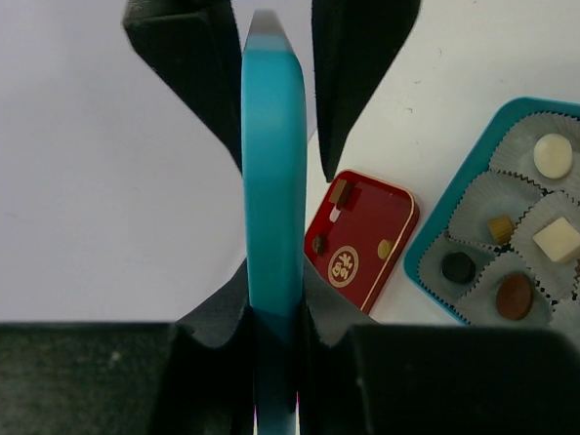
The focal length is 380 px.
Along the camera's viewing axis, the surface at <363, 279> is 46.4 centimeters out.
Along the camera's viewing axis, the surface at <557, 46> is 36.8 centimeters out.
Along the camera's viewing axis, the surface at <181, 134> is 62.1 centimeters out.
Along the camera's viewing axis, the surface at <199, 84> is 11.3 centimeters out.
